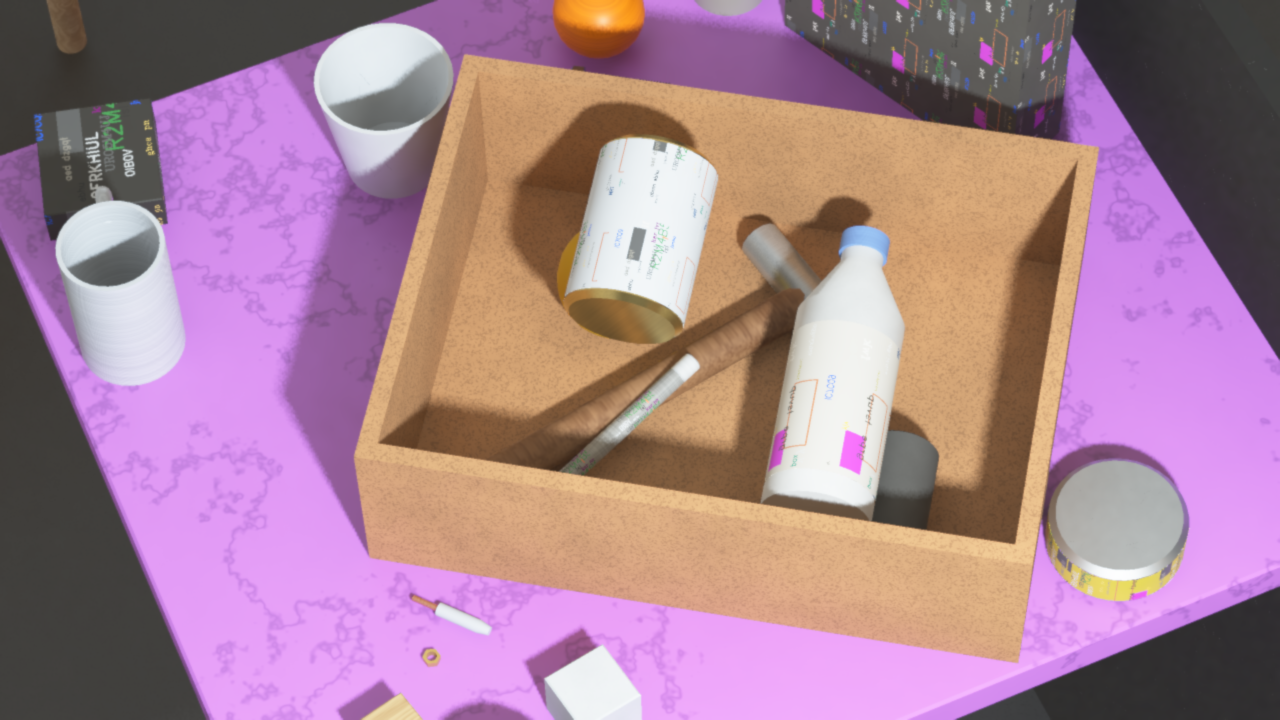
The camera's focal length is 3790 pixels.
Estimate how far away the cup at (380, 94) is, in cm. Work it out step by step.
Real size ≈ 11.0 cm
Endpoints: (366, 191), (392, 23)
Size in the image = √((392 - 366)² + (191 - 23)²) = 170 px
Distance = focal length × real size / size in the image = 3790 × 11.0 / 170 = 245.2 cm
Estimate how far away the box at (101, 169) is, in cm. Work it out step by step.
Real size ≈ 7.8 cm
Endpoints: (40, 178), (160, 161)
Size in the image = √((160 - 40)² + (178 - 161)²) = 121 px
Distance = focal length × real size / size in the image = 3790 × 7.8 / 121 = 244.3 cm
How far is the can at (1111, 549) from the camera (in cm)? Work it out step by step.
Real size ≈ 8.8 cm
Endpoints: (1102, 599), (1130, 460)
Size in the image = √((1130 - 1102)² + (599 - 460)²) = 142 px
Distance = focal length × real size / size in the image = 3790 × 8.8 / 142 = 234.9 cm
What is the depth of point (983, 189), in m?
2.371
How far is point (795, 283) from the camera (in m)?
2.390
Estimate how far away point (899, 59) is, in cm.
246.0
